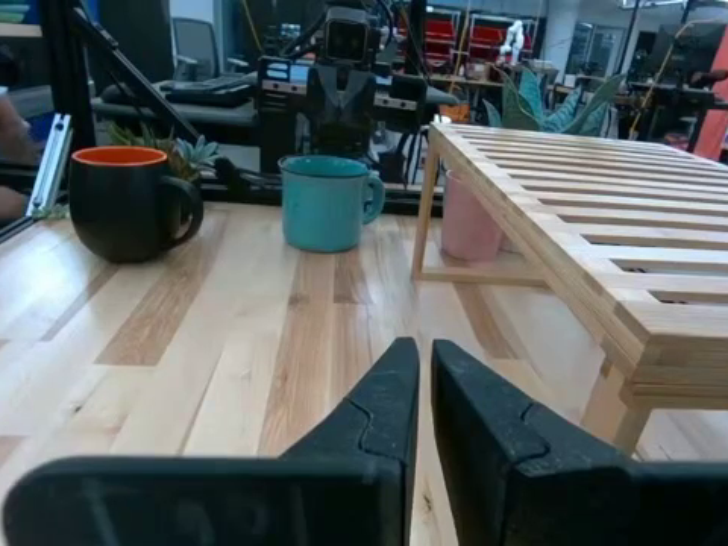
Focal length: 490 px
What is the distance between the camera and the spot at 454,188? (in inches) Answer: 23.5 inches or so.
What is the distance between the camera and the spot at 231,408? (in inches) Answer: 13.7 inches or so.
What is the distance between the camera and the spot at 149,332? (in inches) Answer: 16.8 inches or so.
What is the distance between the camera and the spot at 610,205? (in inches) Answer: 10.6 inches or so.
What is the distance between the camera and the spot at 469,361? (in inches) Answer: 3.6 inches or so.
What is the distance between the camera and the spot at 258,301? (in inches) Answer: 19.3 inches or so.
